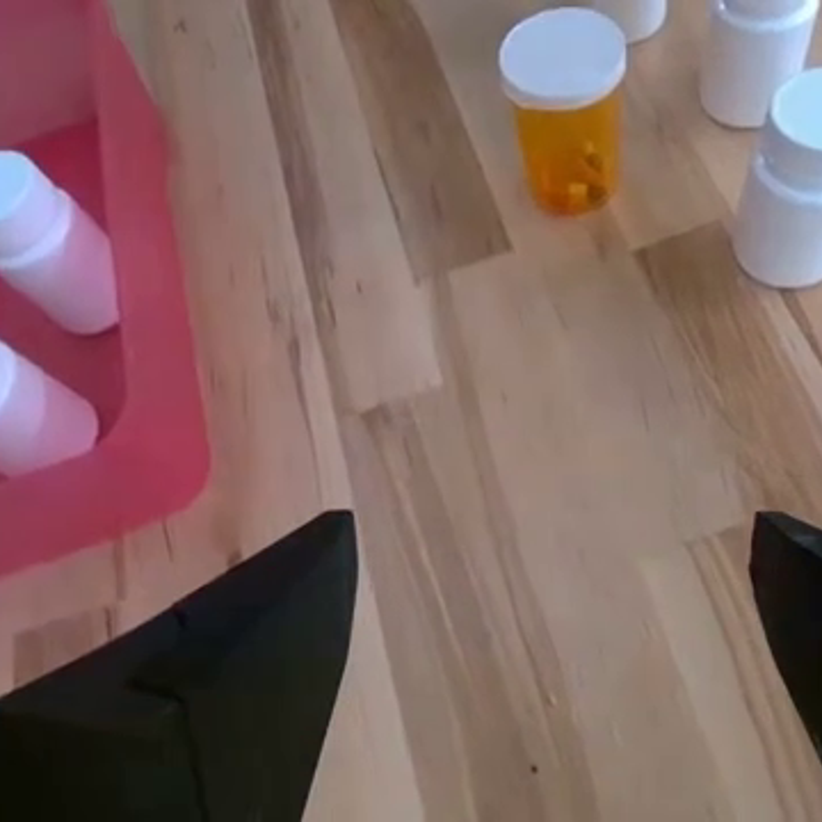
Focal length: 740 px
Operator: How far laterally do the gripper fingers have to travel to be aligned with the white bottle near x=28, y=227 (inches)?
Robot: From here, 7.2 in to the left.
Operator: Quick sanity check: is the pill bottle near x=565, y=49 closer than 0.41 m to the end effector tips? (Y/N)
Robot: Y.
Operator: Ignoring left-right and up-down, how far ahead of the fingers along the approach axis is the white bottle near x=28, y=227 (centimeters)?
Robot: Approximately 17.9 cm.
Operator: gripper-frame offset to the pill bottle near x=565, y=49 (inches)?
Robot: It's 0.5 in to the right, 3.3 in up and 7.6 in forward in the gripper's frame.
